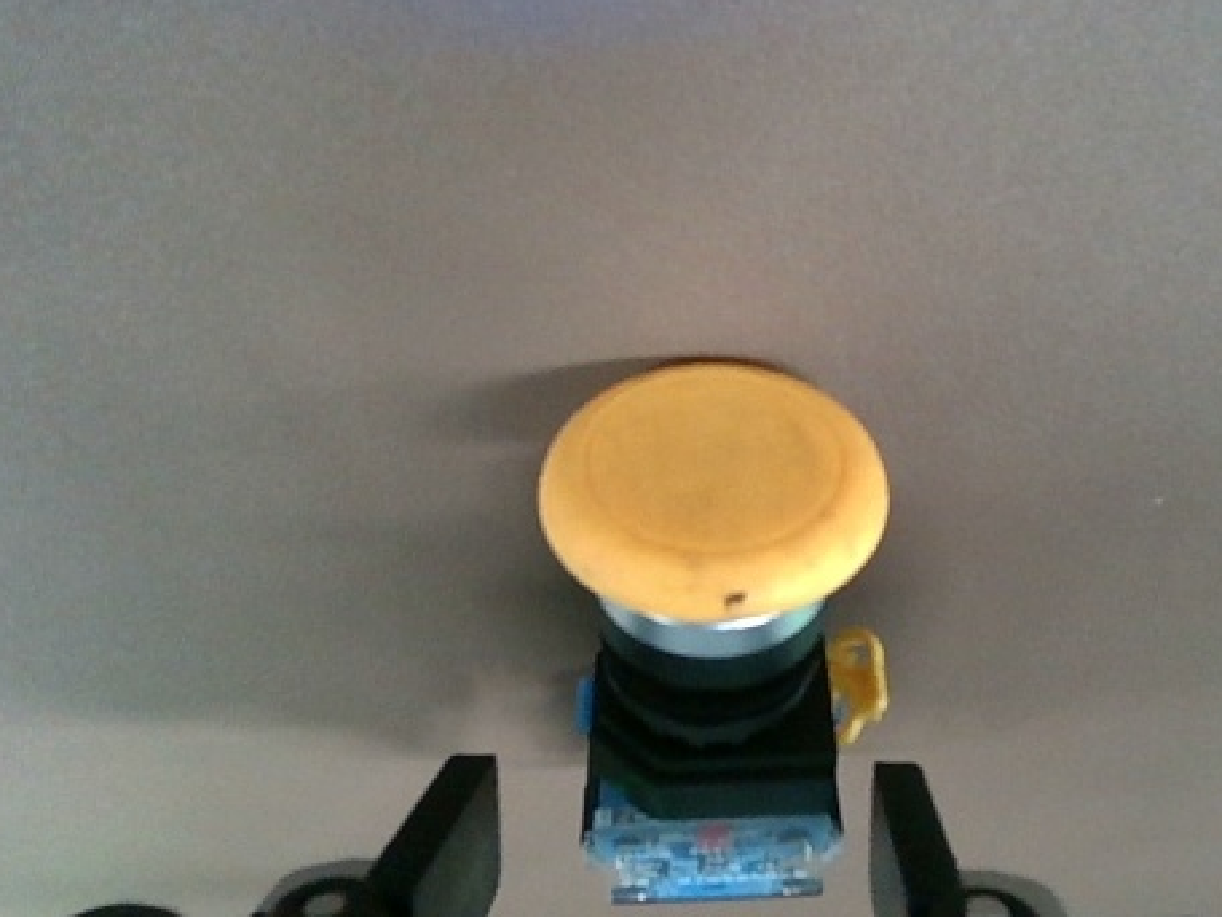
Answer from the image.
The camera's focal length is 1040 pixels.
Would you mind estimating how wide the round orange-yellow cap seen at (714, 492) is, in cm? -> 3.6 centimeters.
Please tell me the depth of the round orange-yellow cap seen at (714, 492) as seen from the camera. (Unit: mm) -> 107 millimeters.
